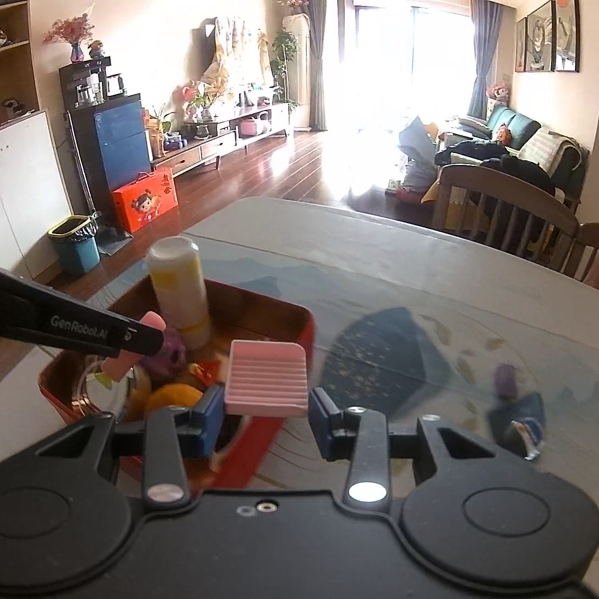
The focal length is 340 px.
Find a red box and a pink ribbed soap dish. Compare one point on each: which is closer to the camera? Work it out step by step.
Red box: at (150, 196), depth ~ 218.6 cm
Pink ribbed soap dish: at (266, 381), depth ~ 15.3 cm
Depths: 15.3 < 218.6
Closer: pink ribbed soap dish
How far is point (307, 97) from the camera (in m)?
4.05
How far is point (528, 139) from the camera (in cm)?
181.8
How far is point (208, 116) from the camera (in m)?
2.85
